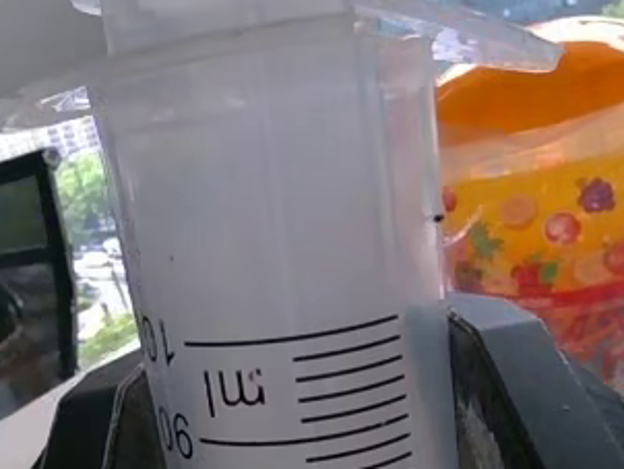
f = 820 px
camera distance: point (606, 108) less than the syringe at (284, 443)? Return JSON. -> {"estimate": false}
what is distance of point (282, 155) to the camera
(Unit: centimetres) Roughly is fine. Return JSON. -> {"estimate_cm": 8}
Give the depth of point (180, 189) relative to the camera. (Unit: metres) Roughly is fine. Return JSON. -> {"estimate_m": 0.08}
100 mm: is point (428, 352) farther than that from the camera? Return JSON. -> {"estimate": false}
